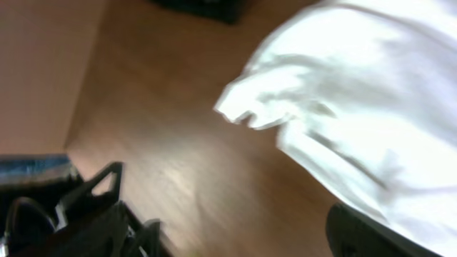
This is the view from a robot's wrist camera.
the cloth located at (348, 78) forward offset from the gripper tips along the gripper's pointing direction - 22.3 centimetres
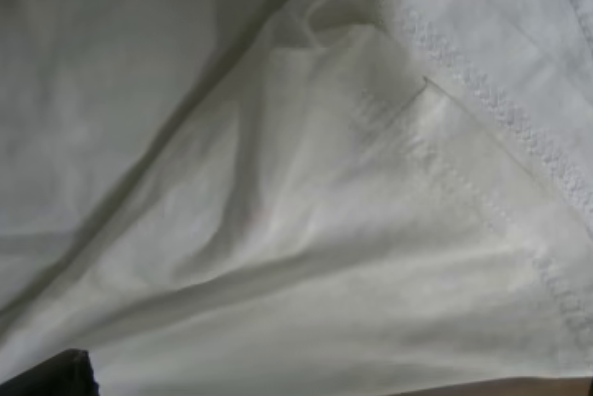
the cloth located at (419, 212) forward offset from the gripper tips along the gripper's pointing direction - 7.4 centimetres
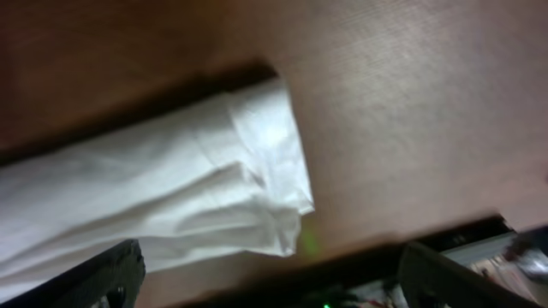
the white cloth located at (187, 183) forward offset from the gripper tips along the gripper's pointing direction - 5.9 centimetres
